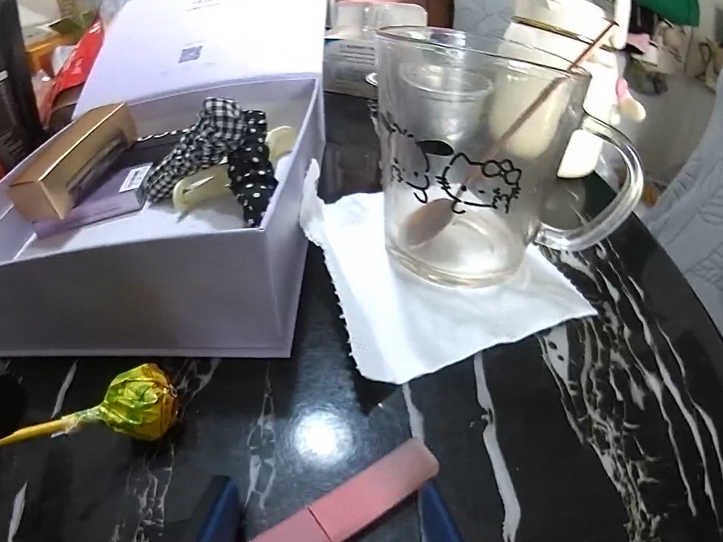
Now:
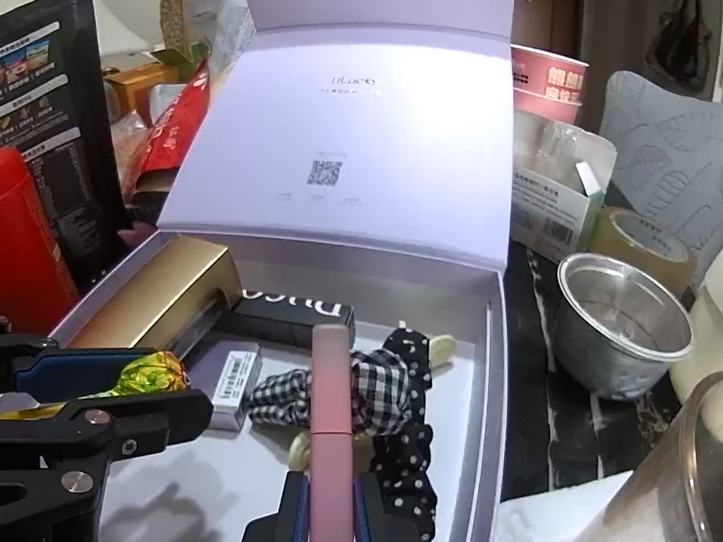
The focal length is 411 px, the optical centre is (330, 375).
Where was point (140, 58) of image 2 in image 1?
[40, 33]
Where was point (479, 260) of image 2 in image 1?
[301, 74]
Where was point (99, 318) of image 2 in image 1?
[37, 159]
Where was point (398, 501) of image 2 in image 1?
[248, 185]
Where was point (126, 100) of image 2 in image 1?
[33, 64]
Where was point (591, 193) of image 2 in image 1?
hidden
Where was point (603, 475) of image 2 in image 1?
hidden
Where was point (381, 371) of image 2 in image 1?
[223, 108]
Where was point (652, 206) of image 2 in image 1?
hidden
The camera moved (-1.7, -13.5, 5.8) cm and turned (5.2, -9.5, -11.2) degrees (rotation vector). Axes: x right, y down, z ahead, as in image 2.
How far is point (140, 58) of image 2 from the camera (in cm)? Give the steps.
Same point in image 1: (40, 33)
Lens distortion: too large to triangulate
Depth ≈ 37.0 cm
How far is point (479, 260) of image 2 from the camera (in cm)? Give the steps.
Same point in image 1: (301, 74)
Lens distortion: too large to triangulate
Depth ≈ 20.2 cm
